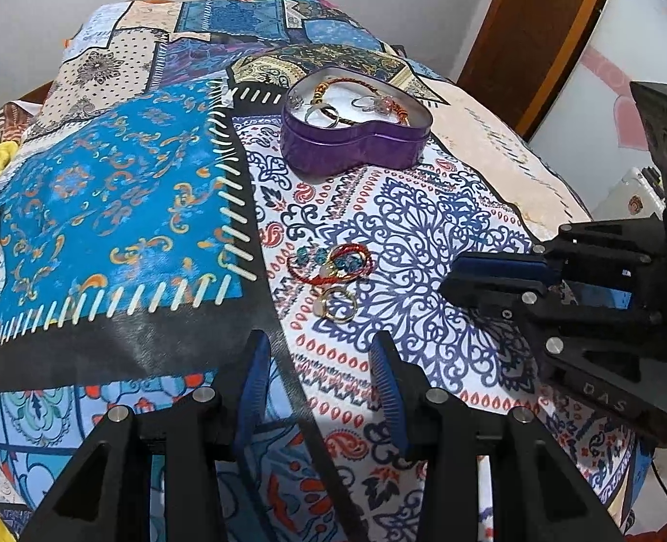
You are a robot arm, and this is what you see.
[request] is point (511,310) more distant from the lens than point (554,218)
True or false?
[reply] false
[request] Please report the distance between the lens and point (404,168). Answer in cm.
[reply] 19.2 centimeters
[request] Camera-to-point (142,139) range in cm?
[reply] 18.0 centimeters
[request] how about point (297,21), is it farther than 40 centimeters from the camera
True or false?
[reply] true
